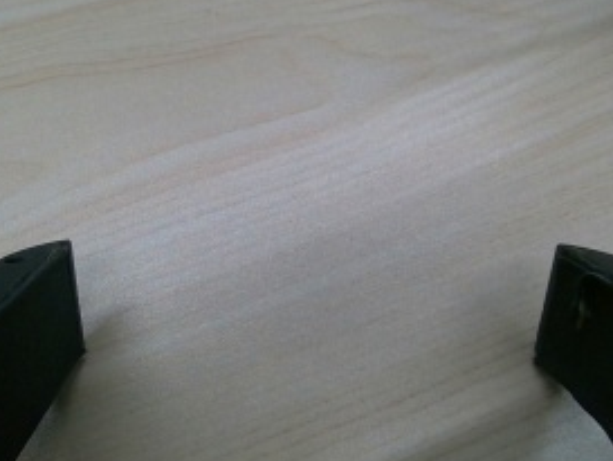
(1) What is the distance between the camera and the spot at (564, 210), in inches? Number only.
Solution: 4.8
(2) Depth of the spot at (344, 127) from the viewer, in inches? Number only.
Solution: 5.0
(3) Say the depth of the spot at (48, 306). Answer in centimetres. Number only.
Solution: 7.3
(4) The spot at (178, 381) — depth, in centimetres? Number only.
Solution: 9.5
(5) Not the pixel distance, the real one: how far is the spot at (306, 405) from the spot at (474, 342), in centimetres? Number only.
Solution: 3.8
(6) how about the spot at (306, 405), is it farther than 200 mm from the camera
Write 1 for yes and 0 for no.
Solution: 0
